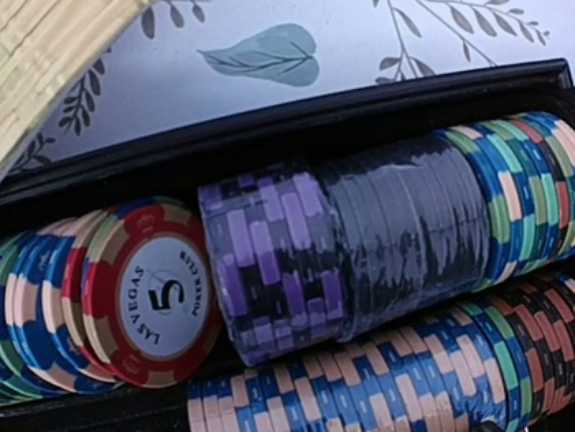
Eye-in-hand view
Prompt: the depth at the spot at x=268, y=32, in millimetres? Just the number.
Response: 121

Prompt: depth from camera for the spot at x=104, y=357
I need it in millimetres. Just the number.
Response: 82

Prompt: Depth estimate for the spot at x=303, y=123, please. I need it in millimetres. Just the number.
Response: 94

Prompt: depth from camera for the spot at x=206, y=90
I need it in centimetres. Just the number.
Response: 12.0

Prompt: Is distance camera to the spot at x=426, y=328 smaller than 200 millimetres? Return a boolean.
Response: True

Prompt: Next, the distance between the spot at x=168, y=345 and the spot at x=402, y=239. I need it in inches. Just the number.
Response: 2.1

